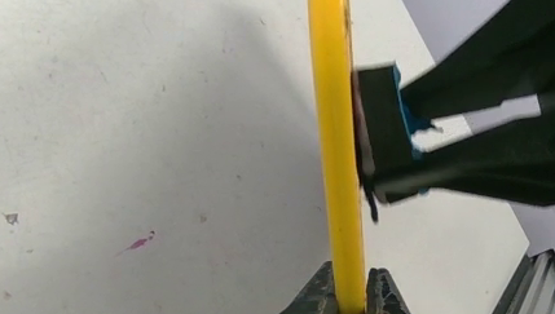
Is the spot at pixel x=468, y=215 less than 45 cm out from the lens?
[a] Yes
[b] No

b

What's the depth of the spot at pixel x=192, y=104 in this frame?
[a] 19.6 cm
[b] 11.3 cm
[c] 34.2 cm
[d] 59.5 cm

c

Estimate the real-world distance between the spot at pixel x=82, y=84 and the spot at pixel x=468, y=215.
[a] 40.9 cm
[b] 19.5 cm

a

